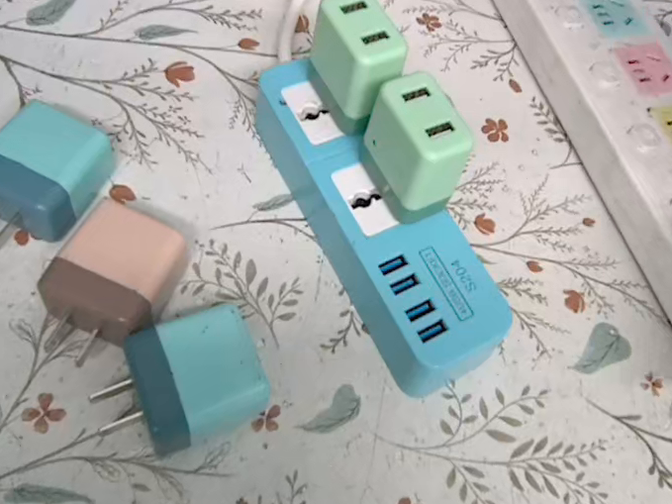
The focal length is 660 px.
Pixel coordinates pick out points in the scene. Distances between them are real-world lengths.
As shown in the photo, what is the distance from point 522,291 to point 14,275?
0.741ft

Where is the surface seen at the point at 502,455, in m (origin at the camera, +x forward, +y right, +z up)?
(0.279, 0.071, -0.080)

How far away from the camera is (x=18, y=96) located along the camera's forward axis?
13.07 inches

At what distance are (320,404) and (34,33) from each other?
0.761ft

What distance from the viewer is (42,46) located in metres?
0.348

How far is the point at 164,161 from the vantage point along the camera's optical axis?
326 mm

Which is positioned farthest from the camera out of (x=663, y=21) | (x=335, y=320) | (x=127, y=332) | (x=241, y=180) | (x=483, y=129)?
(x=663, y=21)

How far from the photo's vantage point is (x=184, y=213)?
314 millimetres

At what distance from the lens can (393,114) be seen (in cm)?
26.0

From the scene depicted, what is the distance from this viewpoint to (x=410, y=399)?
0.937 feet

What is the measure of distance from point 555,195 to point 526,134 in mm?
39

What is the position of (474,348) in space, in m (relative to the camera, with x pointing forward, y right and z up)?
(0.268, 0.057, -0.036)

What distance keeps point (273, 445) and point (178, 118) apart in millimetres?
160

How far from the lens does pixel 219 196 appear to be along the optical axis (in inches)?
12.63

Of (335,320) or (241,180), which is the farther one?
(241,180)

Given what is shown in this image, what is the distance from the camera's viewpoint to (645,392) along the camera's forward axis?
0.988 ft

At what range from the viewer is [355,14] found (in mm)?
282

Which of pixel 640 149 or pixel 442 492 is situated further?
pixel 640 149

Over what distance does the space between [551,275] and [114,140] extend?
22.2cm

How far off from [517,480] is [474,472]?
0.018 metres

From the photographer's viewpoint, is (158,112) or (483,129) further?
(483,129)

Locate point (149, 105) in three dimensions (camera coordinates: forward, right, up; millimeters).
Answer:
(340, -92, 69)

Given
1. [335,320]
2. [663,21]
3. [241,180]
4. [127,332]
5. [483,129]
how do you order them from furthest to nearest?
[663,21] > [483,129] > [241,180] > [335,320] > [127,332]
